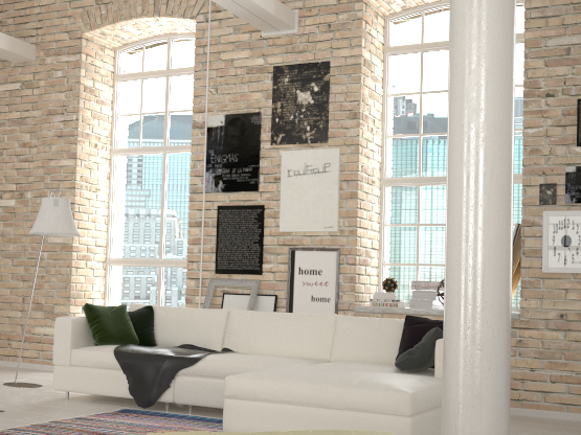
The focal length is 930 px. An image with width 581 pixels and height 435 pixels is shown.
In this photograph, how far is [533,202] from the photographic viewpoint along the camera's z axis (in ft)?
26.7

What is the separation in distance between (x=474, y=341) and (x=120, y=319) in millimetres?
4691

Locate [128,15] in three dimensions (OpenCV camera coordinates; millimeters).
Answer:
(-1744, -2181, 9943)

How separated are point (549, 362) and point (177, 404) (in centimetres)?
307

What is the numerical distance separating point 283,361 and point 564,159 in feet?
10.0

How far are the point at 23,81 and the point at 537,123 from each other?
18.5ft

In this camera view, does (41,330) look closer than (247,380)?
No

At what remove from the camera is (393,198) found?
30.7 ft

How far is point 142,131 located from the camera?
10563 millimetres

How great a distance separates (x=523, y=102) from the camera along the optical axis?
8247mm

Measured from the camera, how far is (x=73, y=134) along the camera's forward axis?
10.1 meters

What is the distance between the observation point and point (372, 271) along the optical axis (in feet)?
29.9

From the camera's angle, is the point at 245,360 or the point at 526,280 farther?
the point at 526,280

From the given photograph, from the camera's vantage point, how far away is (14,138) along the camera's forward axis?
411 inches

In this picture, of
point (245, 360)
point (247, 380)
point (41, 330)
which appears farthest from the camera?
point (41, 330)

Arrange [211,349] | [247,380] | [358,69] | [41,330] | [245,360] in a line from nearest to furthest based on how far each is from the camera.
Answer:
[247,380], [245,360], [211,349], [358,69], [41,330]

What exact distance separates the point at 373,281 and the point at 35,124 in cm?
421

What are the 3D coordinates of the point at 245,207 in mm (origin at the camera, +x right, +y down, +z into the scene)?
(-446, -97, 9169)

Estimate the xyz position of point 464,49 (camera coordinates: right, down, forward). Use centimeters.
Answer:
(63, -62, 357)

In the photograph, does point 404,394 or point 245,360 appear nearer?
point 404,394

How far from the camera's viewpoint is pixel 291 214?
29.4 ft

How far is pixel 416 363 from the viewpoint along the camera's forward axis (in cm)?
635

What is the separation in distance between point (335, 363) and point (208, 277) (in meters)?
2.83
